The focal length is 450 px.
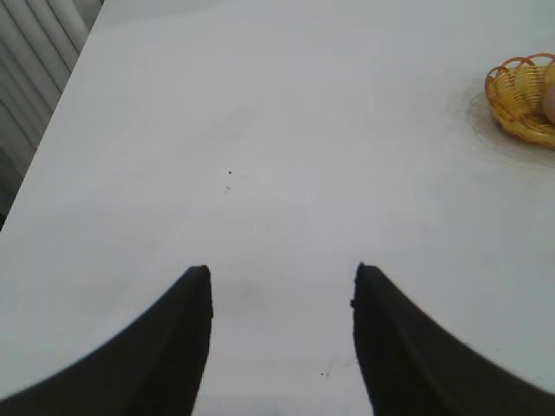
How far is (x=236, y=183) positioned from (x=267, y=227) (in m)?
0.060

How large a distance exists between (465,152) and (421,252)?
4.87 inches

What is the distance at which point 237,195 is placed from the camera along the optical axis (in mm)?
415

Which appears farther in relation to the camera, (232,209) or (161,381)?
(232,209)

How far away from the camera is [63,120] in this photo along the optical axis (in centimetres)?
49.3

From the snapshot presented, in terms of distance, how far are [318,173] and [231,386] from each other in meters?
0.201

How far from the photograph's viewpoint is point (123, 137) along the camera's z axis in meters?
0.471

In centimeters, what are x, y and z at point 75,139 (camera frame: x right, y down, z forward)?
(-21.8, -6.0, 47.4)

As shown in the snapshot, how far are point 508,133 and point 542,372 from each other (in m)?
0.229

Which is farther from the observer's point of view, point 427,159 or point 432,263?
point 427,159

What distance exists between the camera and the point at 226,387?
0.318m

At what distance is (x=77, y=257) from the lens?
15.29 inches

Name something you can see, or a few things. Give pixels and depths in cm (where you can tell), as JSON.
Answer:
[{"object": "basket", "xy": [519, 99], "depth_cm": 45.4}, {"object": "peach", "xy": [551, 103]}]

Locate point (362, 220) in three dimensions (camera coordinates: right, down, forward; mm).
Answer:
(69, 21, 390)

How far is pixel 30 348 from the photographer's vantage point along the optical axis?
34.4cm

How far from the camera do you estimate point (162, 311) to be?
9.4 centimetres

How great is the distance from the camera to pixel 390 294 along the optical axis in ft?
0.336
